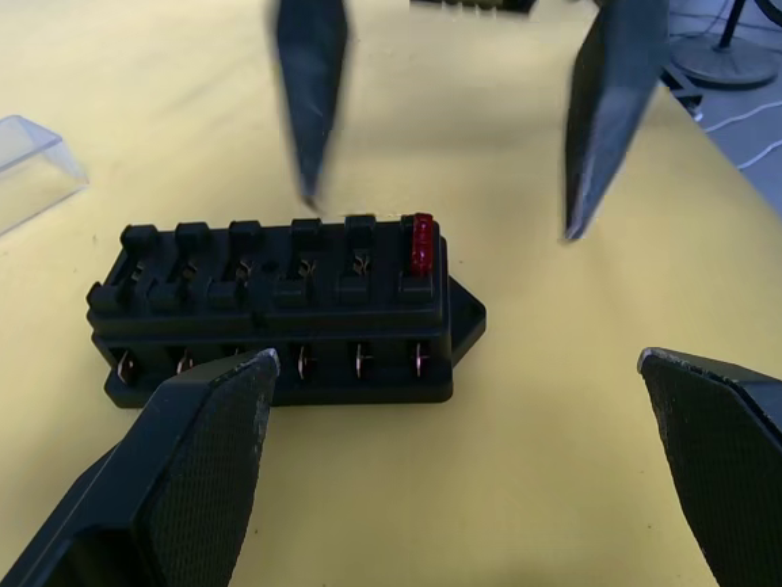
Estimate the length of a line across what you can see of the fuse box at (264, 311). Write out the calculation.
Real size ≈ 10.4 cm
Edge pixels: (87, 316), (484, 306)
Size in pixels = √((484 - 87)² + (316 - 306)²) = 397 px
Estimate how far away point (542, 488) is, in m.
0.117
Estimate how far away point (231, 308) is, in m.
0.130
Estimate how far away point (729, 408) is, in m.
0.074
